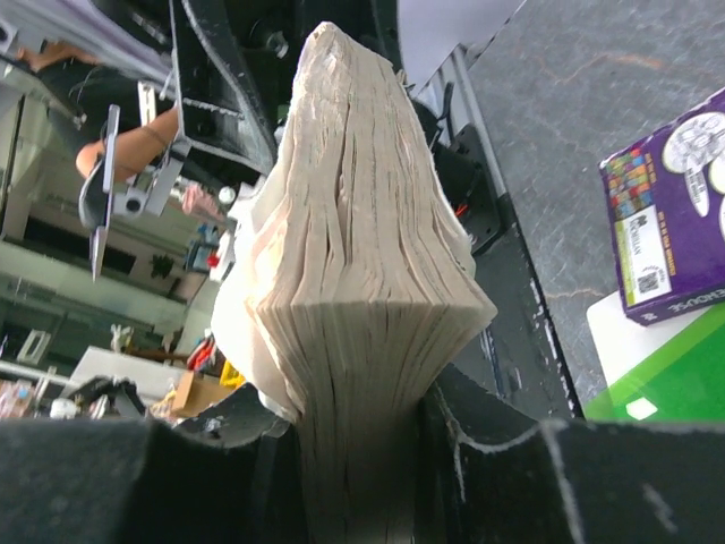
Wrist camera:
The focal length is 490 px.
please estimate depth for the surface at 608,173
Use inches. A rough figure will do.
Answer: about 14 inches
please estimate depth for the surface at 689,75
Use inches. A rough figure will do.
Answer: about 14 inches
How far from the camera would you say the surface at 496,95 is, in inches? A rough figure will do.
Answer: about 24 inches
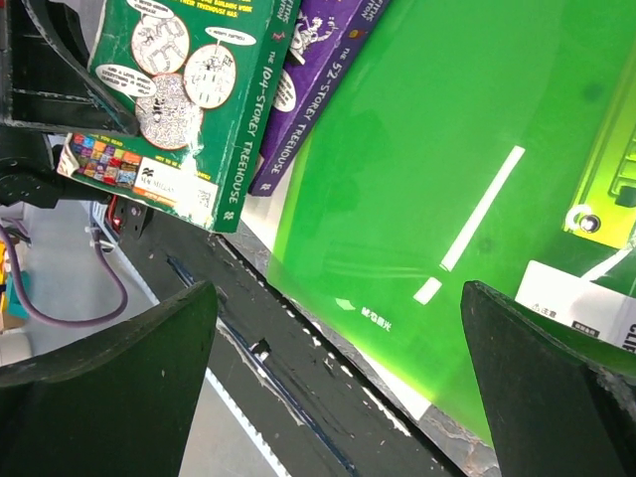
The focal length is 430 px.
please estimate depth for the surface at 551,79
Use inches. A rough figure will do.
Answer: about 8 inches
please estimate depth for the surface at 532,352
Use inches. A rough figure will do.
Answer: about 4 inches
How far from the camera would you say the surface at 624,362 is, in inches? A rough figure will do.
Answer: about 3 inches
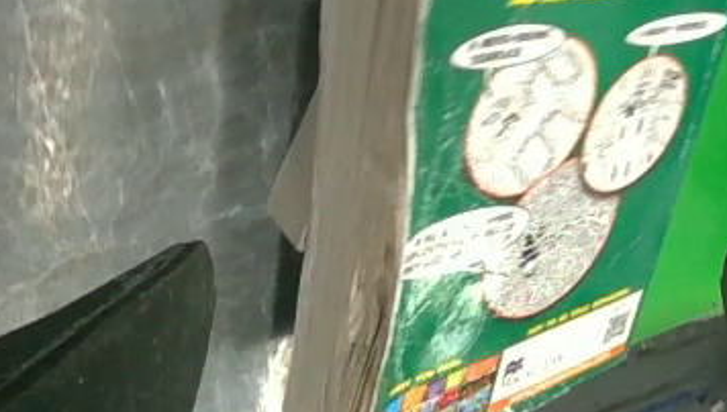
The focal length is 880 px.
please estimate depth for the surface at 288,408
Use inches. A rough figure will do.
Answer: about 11 inches
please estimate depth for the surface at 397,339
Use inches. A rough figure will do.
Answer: about 9 inches
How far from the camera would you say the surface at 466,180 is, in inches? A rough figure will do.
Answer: about 9 inches
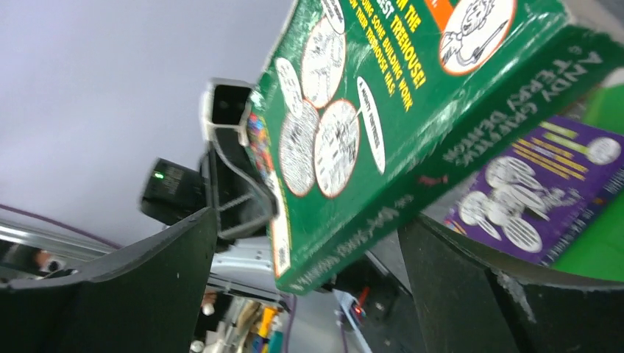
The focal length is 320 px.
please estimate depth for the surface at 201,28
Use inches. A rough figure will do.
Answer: about 28 inches
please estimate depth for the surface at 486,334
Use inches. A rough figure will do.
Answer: about 3 inches
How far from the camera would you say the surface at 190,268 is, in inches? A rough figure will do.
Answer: about 4 inches
